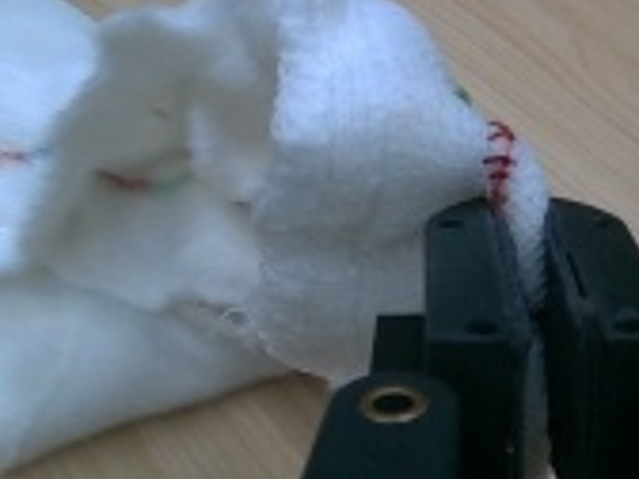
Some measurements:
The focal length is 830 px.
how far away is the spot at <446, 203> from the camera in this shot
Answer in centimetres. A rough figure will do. 10 centimetres
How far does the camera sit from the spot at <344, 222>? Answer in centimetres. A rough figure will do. 10 centimetres
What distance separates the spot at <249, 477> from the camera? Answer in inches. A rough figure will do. 7 inches
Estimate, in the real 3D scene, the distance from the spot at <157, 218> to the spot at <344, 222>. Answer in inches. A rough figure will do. 3 inches
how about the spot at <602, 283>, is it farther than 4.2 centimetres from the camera Yes
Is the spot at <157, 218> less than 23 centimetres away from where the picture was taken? Yes
